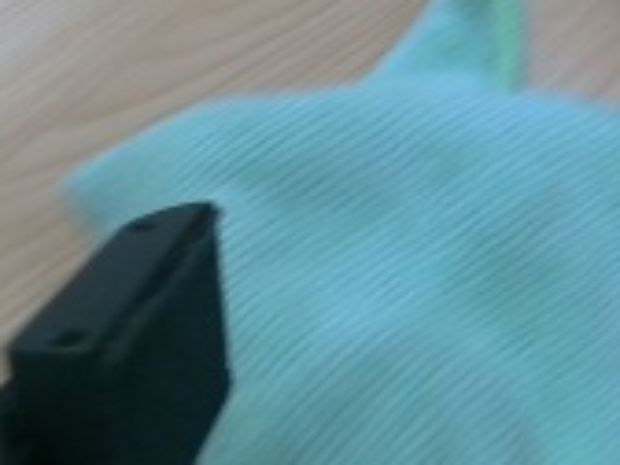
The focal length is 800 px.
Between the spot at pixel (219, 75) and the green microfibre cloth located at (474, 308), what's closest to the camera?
the green microfibre cloth located at (474, 308)

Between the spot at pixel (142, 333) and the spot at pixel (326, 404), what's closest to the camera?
the spot at pixel (142, 333)

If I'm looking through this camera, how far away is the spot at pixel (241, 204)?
19.7 cm

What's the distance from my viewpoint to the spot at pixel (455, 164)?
19.5 cm

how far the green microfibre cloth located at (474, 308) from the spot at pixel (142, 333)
11.7 cm

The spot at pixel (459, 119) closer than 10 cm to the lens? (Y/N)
N

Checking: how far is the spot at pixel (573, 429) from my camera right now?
17.3 cm

